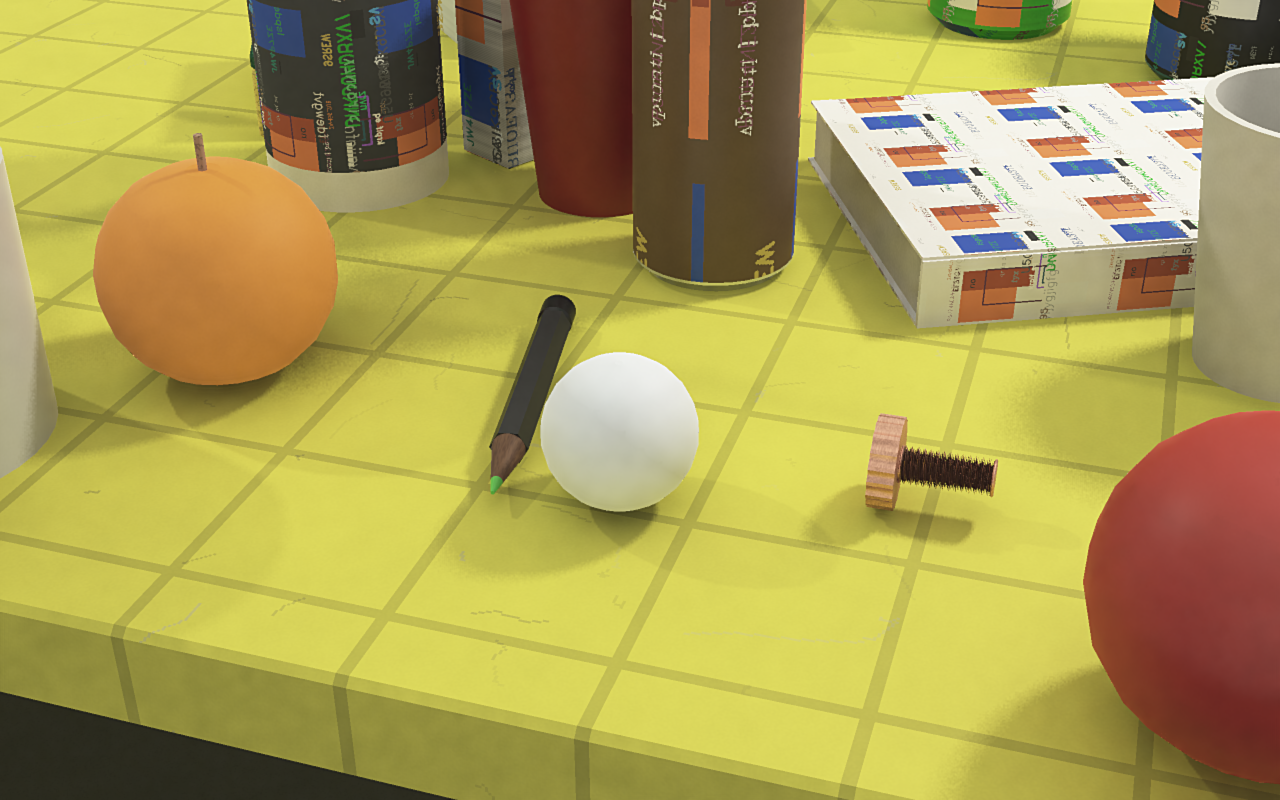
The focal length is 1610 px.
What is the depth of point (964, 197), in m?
0.521
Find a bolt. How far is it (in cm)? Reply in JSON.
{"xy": [917, 466], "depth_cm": 40.2}
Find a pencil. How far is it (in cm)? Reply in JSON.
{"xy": [530, 388], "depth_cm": 44.3}
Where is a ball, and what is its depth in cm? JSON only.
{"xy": [619, 432], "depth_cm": 38.5}
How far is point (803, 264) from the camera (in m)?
0.533
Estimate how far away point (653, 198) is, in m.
0.505
